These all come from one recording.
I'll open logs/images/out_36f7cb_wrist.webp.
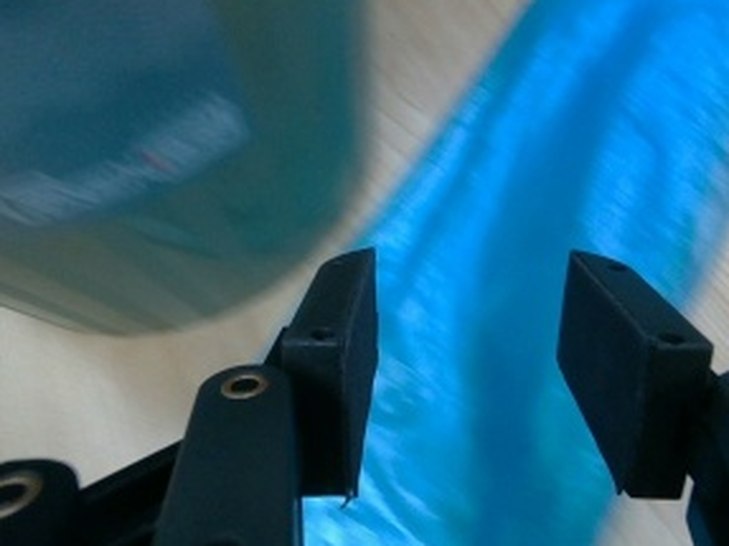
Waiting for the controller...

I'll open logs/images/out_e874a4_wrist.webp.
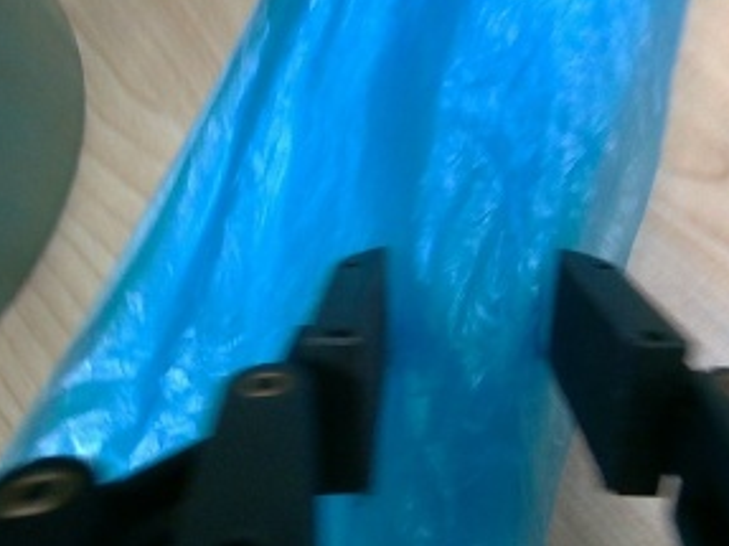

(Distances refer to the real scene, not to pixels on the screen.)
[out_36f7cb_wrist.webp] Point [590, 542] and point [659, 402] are 0.101m apart.
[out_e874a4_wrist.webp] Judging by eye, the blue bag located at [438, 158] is 0.110m from the camera.
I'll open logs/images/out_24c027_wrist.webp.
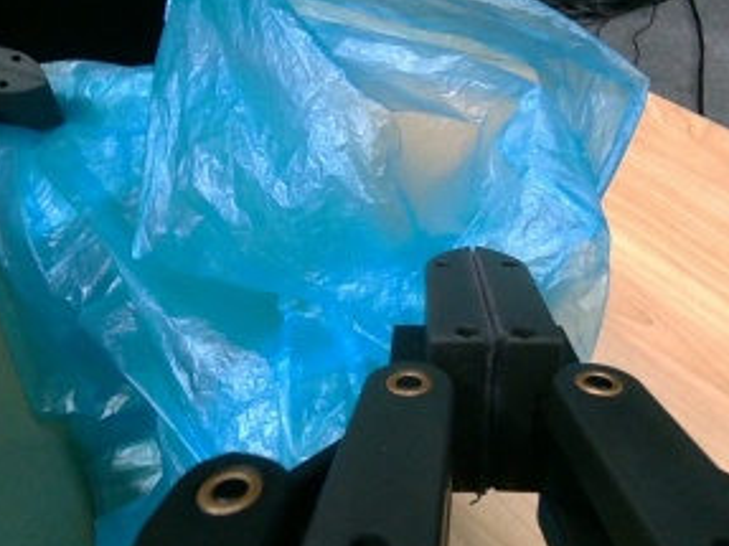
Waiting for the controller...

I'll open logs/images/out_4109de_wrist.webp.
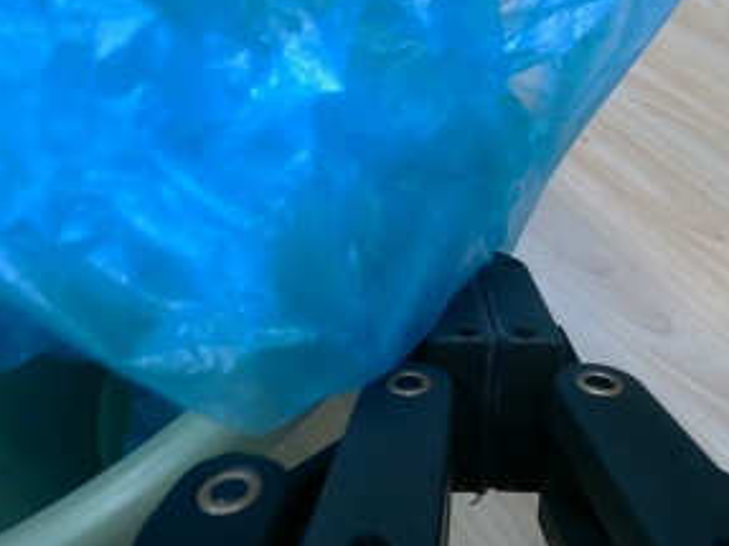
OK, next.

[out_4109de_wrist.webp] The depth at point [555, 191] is 0.315m.
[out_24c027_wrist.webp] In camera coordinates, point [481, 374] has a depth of 0.078m.
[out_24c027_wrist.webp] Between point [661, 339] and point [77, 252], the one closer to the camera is point [77, 252].
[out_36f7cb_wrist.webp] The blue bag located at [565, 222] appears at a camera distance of 0.189m.
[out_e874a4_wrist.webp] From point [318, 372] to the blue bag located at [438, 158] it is 0.056m.
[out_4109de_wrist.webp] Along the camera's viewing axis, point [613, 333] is 0.265m out.
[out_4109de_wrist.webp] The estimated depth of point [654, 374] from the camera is 0.252m.
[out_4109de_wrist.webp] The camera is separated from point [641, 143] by 0.322m.
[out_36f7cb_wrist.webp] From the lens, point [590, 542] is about 0.147m away.
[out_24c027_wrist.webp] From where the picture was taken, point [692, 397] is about 0.300m away.
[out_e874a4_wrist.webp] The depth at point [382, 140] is 0.116m.
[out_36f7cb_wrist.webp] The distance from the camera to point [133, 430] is 0.180m.
